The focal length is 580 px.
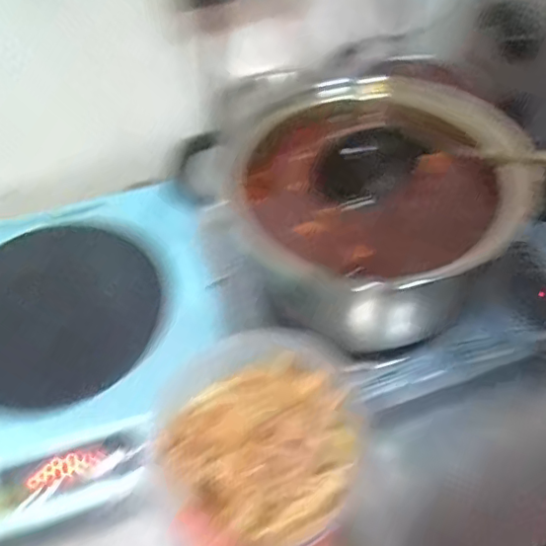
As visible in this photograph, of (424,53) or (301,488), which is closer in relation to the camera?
(301,488)

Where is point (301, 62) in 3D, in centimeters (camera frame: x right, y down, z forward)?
(3.8, -28.0, 77.0)

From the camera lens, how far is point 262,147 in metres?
0.574

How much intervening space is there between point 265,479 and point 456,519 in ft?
1.696

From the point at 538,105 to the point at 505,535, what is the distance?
55.9 centimetres

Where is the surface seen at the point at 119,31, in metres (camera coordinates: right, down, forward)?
(-0.172, -0.273, 0.657)

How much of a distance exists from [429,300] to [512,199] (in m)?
0.123

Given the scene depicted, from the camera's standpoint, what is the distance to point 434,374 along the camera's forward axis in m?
0.572

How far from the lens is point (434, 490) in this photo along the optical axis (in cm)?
76.3

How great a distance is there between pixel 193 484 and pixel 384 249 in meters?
0.261

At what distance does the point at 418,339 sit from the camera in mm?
549

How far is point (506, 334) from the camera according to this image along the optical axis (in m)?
0.567

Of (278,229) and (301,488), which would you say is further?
(278,229)

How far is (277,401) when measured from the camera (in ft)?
1.271

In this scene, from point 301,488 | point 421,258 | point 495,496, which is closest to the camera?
point 301,488

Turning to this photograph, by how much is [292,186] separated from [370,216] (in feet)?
0.308

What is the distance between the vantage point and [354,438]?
1.239 ft

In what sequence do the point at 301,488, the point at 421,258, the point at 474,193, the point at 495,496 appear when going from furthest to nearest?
1. the point at 495,496
2. the point at 421,258
3. the point at 474,193
4. the point at 301,488

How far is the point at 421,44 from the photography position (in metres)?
0.798

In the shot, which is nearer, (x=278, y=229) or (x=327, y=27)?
(x=278, y=229)

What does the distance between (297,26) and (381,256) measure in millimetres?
375

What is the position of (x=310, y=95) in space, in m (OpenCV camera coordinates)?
(0.039, -0.182, 0.592)

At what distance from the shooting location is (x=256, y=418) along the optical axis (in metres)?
0.385
